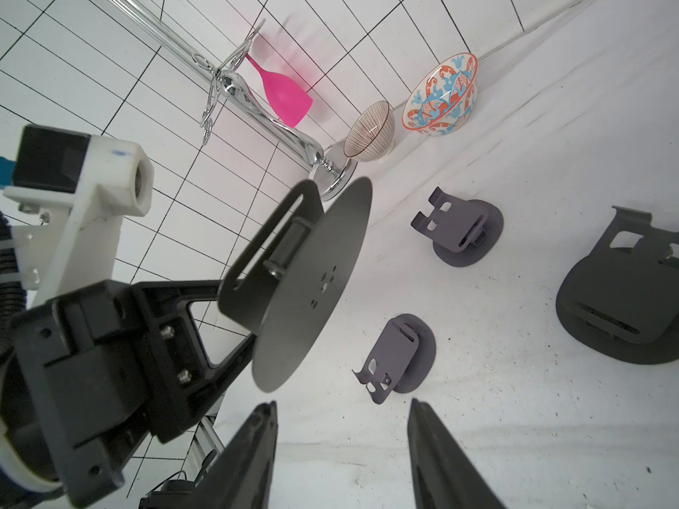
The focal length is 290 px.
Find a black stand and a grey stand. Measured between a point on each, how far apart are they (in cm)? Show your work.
Black stand: pixel (638, 301), depth ~ 19.7 cm
Grey stand: pixel (400, 359), depth ~ 31.9 cm
Gap in the image plane ~ 16.1 cm
Depth gap = 31.9 - 19.7 = 12.2 cm
Straight-line distance = sqrt(gap in the image plane**2 + depth gap**2) = sqrt(16.1**2 + 12.2**2) = 20.2 cm
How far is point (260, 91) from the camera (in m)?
0.675
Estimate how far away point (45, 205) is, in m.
0.130
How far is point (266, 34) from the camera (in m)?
0.604
